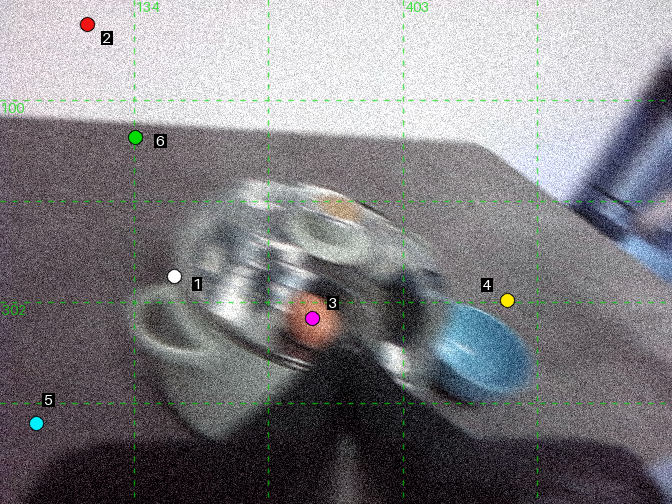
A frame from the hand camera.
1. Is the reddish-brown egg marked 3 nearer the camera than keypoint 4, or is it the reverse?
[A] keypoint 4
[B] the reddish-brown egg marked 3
[B] the reddish-brown egg marked 3
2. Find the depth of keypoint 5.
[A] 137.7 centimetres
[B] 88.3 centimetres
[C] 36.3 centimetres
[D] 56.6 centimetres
[C] 36.3 centimetres
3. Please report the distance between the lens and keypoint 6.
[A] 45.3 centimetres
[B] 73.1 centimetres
[B] 73.1 centimetres
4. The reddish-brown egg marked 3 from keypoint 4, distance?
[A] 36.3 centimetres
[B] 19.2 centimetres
[A] 36.3 centimetres
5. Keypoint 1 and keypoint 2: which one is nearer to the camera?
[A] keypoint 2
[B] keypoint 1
[B] keypoint 1
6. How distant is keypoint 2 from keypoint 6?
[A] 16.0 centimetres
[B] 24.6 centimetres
[A] 16.0 centimetres
